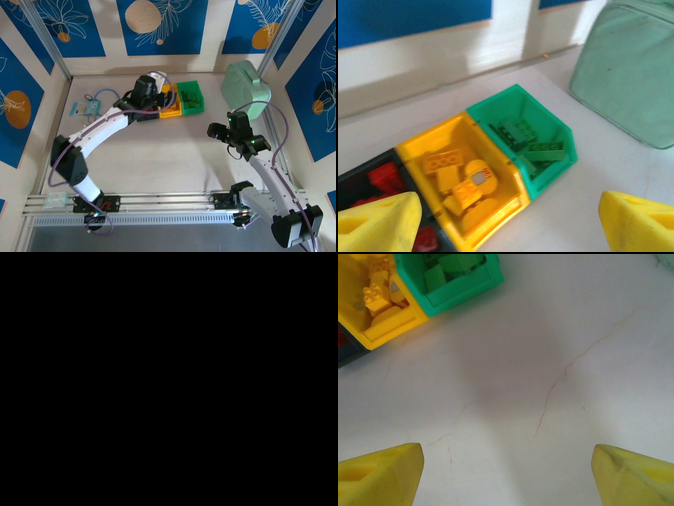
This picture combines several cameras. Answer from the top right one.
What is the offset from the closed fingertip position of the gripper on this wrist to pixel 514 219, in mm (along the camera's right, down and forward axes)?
(11, 117, 238)

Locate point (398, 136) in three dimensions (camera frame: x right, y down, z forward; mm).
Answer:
(-212, 22, 404)

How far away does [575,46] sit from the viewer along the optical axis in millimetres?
681

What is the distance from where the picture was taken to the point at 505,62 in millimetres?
565

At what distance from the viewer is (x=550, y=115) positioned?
367mm

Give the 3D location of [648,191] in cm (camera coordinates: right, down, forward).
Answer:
(26.5, 12.2, 38.1)

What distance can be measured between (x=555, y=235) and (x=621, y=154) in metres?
0.22

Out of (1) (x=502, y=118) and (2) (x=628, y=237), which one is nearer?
(2) (x=628, y=237)

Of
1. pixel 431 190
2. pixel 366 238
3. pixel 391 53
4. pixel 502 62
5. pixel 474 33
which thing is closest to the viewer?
pixel 366 238

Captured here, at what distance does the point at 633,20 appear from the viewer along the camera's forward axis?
0.33 meters

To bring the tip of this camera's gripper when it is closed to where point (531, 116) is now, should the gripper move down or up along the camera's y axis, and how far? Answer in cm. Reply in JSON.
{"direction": "up", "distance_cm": 5.3}

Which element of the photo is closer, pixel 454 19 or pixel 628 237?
pixel 628 237

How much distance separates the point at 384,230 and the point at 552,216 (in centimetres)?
31.7

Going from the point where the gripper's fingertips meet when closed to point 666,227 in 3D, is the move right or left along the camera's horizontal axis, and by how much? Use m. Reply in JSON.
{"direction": "right", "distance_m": 0.053}

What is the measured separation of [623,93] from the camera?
40.5 centimetres

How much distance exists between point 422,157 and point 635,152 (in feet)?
1.38

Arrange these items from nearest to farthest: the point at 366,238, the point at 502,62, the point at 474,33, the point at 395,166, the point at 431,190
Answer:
the point at 366,238 → the point at 431,190 → the point at 395,166 → the point at 474,33 → the point at 502,62

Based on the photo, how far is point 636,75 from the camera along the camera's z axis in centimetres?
37.1

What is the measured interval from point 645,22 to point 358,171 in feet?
1.56

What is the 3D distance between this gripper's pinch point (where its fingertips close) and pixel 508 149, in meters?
0.22

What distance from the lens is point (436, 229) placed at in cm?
24.4

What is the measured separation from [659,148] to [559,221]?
0.27 meters

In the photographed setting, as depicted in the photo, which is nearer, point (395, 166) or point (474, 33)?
point (395, 166)

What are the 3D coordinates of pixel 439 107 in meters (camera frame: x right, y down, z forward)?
(-0.148, -0.041, 0.458)

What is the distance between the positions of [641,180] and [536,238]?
23.6cm

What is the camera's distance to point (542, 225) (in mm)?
330

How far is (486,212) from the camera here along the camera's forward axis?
30.0cm
